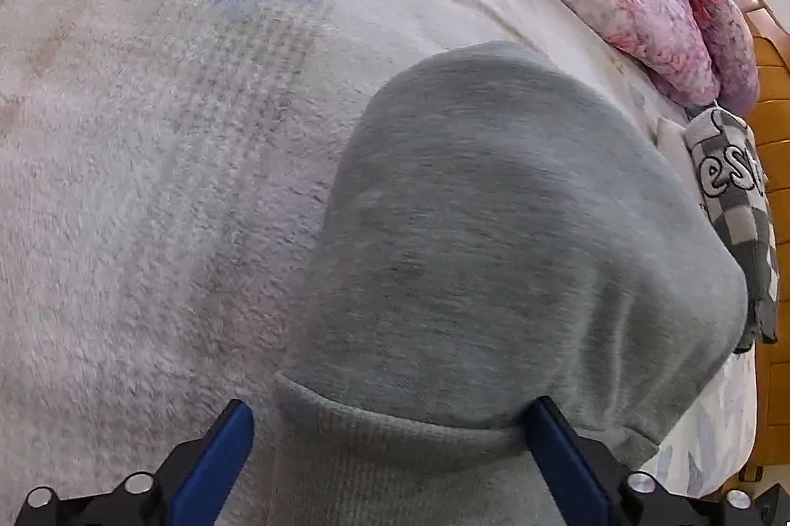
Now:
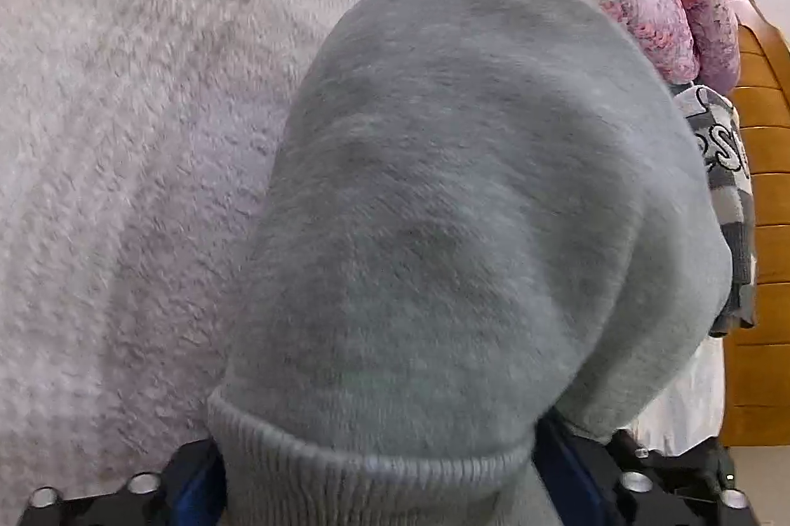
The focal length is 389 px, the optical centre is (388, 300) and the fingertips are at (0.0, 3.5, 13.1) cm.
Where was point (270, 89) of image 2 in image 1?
[323, 148]
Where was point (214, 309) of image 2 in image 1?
[283, 318]
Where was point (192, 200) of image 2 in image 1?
[266, 237]
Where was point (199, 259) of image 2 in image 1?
[272, 281]
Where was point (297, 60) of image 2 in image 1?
[343, 123]
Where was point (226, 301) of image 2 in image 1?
[292, 312]
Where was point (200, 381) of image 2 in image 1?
[271, 370]
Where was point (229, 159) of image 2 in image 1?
[293, 206]
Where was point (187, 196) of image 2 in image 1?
[262, 234]
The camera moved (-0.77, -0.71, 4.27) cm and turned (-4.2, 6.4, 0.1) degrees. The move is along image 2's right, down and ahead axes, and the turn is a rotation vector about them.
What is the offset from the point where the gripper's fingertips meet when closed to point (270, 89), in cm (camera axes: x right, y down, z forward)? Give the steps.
Match in image 1: (323, 148)
Lens distortion: too large to triangulate
Depth: about 12.8 cm
Right of the camera: about -4.5 cm
Down from the camera: about -8.1 cm
Offset = (right, down, depth) - fingertips = (-4.5, -8.1, 12.8) - (0.0, 3.5, 13.1) = (-4.5, -11.6, -0.3) cm
Between the fingers? no
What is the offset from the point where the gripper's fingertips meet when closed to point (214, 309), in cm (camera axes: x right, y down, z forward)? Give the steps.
Match in image 1: (283, 318)
Lens distortion: too large to triangulate
Depth: about 11.7 cm
Right of the camera: about -5.6 cm
Down from the camera: about 0.3 cm
Offset = (right, down, depth) - fingertips = (-5.6, 0.3, 11.7) - (0.0, 3.5, 13.1) = (-5.6, -3.2, -1.4) cm
Between the fingers? no
